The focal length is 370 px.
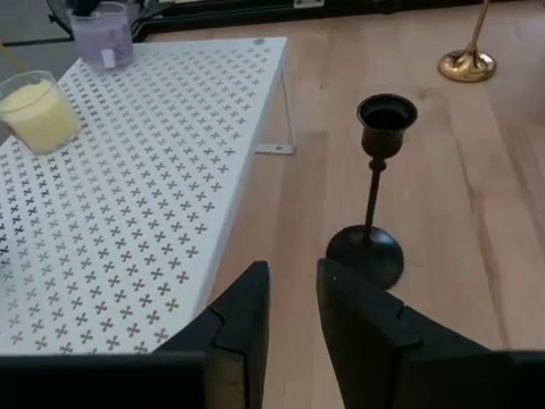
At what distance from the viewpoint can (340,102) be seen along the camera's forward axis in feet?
1.60

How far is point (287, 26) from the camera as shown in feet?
2.08

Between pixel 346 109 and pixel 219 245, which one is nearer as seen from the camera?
pixel 219 245

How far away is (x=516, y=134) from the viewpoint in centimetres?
41.4

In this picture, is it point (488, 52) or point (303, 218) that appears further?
point (488, 52)

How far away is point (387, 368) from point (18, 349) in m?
0.20

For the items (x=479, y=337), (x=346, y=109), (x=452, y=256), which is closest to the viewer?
(x=479, y=337)

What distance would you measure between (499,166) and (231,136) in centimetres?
29.3

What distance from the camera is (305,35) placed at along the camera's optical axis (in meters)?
0.61

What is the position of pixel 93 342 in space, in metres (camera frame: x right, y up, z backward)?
(-0.091, -0.070, -0.182)

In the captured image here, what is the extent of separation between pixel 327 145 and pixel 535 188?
0.21 metres

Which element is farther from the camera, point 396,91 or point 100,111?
point 396,91

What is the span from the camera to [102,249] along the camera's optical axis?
0.22 meters

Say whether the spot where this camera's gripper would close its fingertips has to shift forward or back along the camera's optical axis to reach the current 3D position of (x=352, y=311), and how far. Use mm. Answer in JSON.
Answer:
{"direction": "back", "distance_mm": 33}

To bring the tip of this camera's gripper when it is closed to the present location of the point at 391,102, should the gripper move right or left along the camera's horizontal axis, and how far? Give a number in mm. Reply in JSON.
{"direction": "right", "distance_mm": 64}

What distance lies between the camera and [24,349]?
0.602 feet

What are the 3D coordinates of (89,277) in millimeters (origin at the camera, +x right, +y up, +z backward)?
(-106, -42, -206)

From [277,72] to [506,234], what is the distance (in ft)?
0.83

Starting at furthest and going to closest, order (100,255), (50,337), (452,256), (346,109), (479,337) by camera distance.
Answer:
(346,109)
(452,256)
(479,337)
(100,255)
(50,337)

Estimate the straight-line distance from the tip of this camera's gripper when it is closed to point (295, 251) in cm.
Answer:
25.2

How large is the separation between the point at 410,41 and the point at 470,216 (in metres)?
0.32

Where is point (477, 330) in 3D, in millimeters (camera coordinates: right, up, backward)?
(161, -99, -294)

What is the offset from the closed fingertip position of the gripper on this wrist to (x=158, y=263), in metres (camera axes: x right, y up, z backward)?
(-0.070, -0.013, -0.097)

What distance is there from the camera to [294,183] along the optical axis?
413 millimetres

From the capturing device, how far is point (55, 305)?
0.649ft

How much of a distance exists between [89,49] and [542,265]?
0.43 metres

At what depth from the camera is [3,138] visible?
2.02 meters
